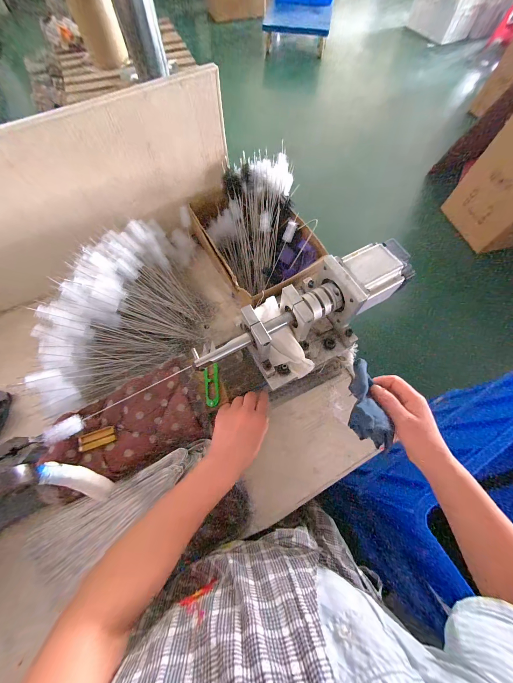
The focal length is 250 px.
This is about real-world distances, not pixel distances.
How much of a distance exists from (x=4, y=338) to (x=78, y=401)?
35.5 cm

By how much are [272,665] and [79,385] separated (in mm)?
412

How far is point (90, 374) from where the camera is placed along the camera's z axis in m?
0.42

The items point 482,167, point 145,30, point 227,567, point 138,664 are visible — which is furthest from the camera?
point 145,30

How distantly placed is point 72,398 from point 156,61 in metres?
2.57

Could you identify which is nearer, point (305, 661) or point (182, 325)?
point (305, 661)

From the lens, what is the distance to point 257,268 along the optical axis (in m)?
0.52

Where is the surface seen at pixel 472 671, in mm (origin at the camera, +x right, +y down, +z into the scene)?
(158, 242, 181)

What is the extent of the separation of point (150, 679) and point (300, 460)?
293mm

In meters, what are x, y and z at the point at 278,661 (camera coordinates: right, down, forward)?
(0.016, 0.239, 0.184)

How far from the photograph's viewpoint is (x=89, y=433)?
0.39 m

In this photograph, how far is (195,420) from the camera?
1.314ft

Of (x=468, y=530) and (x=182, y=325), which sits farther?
(x=182, y=325)

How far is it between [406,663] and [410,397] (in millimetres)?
243

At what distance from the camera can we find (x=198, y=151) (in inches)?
18.85

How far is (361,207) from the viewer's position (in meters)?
2.32

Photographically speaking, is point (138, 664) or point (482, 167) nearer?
point (138, 664)

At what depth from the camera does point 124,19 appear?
5.395 ft

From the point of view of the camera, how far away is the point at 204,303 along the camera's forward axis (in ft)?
1.75

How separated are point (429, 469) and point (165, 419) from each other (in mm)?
377

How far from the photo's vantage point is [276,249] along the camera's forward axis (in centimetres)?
51.8

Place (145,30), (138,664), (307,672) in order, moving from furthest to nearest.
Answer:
(145,30), (138,664), (307,672)

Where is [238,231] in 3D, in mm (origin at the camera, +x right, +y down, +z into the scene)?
(-39, -238, 535)
